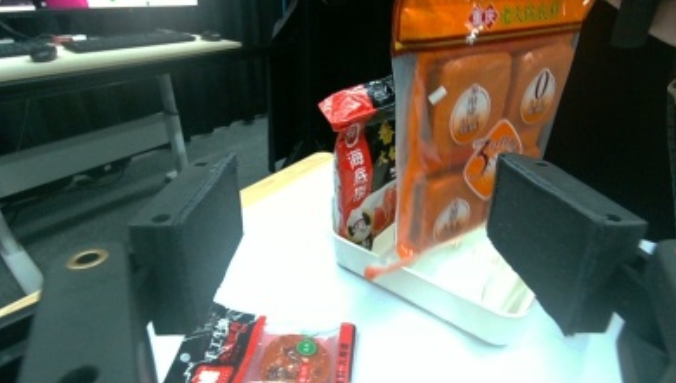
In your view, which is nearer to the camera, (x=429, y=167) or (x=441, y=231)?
(x=429, y=167)

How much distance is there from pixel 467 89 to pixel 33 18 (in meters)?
1.764

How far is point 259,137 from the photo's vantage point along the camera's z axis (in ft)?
8.219

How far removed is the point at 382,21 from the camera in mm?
1332

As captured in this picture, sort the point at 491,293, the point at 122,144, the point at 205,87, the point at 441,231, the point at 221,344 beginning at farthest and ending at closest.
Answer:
the point at 205,87 > the point at 122,144 > the point at 491,293 > the point at 221,344 > the point at 441,231

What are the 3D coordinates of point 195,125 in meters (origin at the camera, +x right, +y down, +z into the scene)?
(-0.921, -0.424, 2.423)

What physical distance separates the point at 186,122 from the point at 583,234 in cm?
254.1

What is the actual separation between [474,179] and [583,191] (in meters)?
0.207

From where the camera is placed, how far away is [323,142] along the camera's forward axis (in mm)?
1684

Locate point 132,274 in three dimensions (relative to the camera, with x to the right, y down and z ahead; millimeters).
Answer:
(-40, 16, 72)

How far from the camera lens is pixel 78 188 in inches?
75.68

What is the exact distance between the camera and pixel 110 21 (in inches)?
63.44

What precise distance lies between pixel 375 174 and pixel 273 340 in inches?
7.85

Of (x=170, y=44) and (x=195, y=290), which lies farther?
(x=170, y=44)

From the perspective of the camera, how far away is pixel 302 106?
1620 mm

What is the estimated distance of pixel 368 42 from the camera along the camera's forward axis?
1.402 metres

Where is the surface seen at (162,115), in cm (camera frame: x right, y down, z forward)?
(-83.1, -36.0, 177.5)

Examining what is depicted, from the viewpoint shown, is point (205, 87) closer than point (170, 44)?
No

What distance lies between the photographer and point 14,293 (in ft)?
4.210

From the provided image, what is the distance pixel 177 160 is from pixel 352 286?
166.1cm

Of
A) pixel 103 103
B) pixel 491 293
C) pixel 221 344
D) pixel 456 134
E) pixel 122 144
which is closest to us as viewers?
pixel 456 134

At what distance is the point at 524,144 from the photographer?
0.294 meters

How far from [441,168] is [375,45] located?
124.5cm
